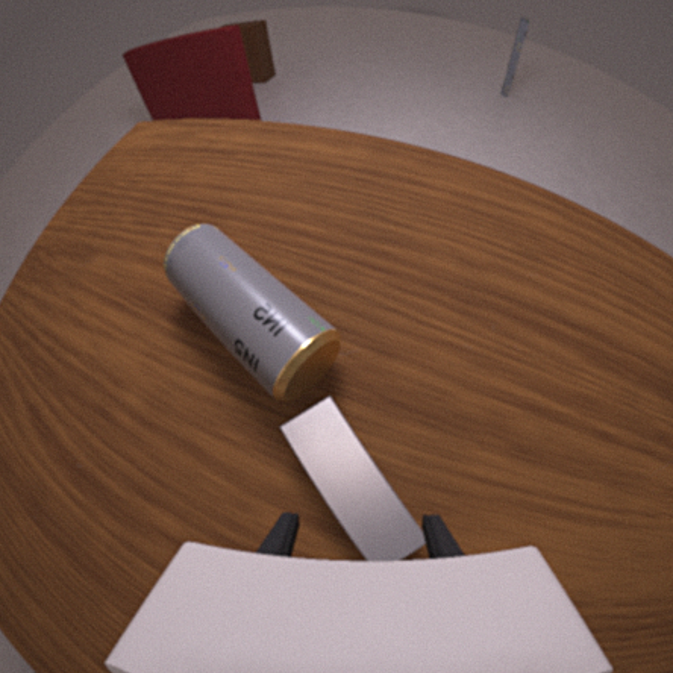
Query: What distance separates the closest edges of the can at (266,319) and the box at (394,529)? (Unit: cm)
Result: About 1.3 centimetres.
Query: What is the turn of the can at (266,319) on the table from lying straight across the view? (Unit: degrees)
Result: About 44°.
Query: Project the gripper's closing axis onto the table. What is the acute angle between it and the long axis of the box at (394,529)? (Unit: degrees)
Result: About 56°.
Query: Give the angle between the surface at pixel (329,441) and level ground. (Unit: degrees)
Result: About 0°.
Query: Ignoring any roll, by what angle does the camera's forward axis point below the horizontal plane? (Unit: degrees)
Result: About 67°.
